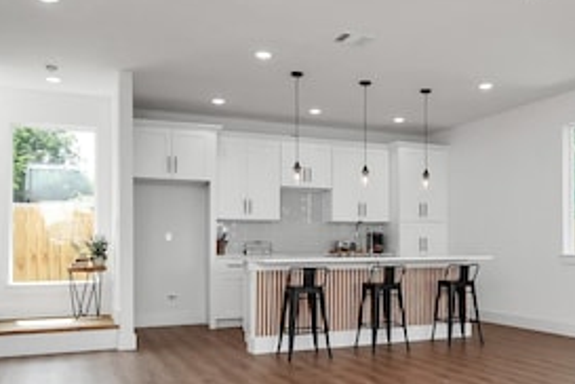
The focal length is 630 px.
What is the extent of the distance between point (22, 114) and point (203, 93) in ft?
6.76

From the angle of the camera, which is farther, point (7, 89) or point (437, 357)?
point (7, 89)

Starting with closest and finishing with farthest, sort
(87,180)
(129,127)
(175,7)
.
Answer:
(175,7), (129,127), (87,180)

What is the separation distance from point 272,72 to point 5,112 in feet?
10.6

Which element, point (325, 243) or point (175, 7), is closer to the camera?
point (175, 7)

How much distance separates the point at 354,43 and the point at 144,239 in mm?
4247

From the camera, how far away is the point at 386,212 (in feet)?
30.9

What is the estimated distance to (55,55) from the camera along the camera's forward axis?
21.3 ft

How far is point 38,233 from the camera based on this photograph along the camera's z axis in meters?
7.92

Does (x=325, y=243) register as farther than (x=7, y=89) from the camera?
Yes

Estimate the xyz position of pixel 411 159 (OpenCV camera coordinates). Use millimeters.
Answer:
(1896, -480, 9375)

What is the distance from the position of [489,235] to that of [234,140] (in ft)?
12.1

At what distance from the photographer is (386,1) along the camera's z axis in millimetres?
4704

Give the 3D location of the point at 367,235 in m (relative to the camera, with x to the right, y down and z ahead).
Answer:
(1.27, 0.67, 9.63)

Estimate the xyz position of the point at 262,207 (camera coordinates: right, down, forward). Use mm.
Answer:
(-292, 232, 8773)

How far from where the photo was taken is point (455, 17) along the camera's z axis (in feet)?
16.2

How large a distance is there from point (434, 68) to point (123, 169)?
328 centimetres

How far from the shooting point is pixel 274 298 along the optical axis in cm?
636

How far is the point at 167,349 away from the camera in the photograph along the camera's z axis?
6.70m

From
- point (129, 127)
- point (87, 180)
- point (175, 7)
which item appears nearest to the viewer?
point (175, 7)

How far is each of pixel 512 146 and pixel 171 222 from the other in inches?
183

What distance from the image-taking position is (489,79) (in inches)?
264

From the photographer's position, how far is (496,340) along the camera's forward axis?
662cm
